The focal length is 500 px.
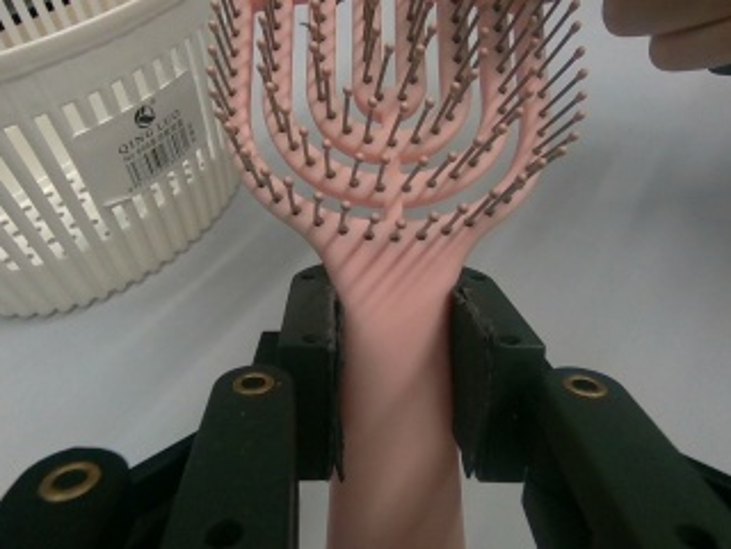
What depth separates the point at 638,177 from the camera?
0.258 meters

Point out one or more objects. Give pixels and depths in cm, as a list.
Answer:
- pink brush (398, 138): 8.6 cm

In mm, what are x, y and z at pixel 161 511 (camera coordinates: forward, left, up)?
(64, 27, -31)

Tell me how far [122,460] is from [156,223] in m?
0.144

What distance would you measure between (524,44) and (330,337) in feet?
0.207

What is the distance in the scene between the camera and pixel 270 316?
0.198 metres

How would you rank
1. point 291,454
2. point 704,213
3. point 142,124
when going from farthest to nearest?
1. point 704,213
2. point 142,124
3. point 291,454

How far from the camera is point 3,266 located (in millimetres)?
164

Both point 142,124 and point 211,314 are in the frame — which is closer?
point 142,124

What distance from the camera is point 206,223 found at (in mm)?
216

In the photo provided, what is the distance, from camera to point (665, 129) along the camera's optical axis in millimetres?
285

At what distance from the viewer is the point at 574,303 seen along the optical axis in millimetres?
205

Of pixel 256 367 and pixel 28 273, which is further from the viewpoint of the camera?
pixel 28 273

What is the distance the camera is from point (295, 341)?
0.254 ft

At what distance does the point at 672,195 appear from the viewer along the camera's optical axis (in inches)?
9.79

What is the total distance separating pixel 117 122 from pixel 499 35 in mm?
120

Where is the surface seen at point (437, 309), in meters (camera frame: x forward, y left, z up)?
(0.092, -0.013, -0.007)
